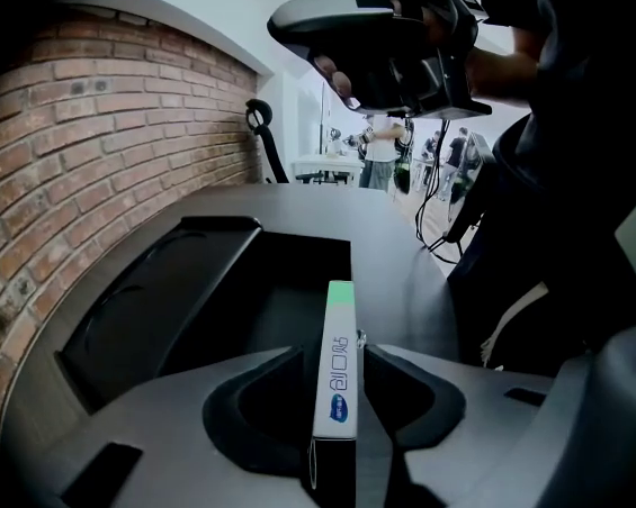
Input: camera-to-black open container @ [233, 302] minus camera-to-small package @ [338, 370]? Report lengths in centimeters.
Output: ~9.1 centimeters
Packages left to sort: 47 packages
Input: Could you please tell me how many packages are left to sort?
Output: There are 47 packages left to sort.
Input: Taking the point at [340, 341] as the closer one, how much farther is the point at [396, 288]? Report lengths in centimeters.
Output: ~13.3 centimeters
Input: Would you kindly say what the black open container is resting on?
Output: A grey table
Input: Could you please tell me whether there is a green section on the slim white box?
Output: Yes, the slim white box has a green section at one end.
Input: Which is nearer to the camera, would you say: the point at [337, 300] or the point at [421, 334]?
Output: The point at [337, 300]
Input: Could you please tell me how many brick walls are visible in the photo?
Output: One brick wall
Input: Tell me the distance from the camera to the point at [369, 354]. Report lengths in centimeters.
Output: ~8.1 centimeters
